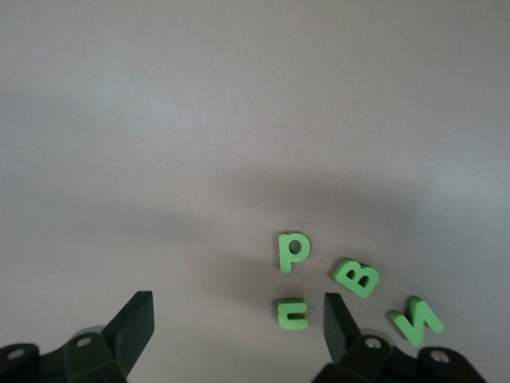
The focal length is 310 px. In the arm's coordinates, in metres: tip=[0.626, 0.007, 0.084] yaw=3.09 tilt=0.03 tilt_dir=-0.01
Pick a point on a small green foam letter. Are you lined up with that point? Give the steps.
Small green foam letter: at (289, 255)
Where the gripper would land: (248, 260)
Error right in the image ~ 0.034 m
Error up in the image ~ 0.006 m
Image right, in the arm's axes = (cos(yaw), sin(yaw)) = (cos(3.09), sin(3.09)) = (-0.999, 0.052)
Image up, in the arm's axes = (-sin(yaw), cos(yaw)) = (-0.052, -0.999)
Move = error right * image right + error up * image up = 0.034 * (-0.999, 0.052) + 0.006 * (-0.052, -0.999) = (-0.034, -0.004) m
Target = tip + move = (0.626, 0.007) + (-0.034, -0.004) = (0.592, 0.003) m
Distance to move = sqrt((-0.034)**2 + (-0.004)**2) = 0.034 m
Lined up (within 0.02 m)? 0.034 >= 0.02, so no
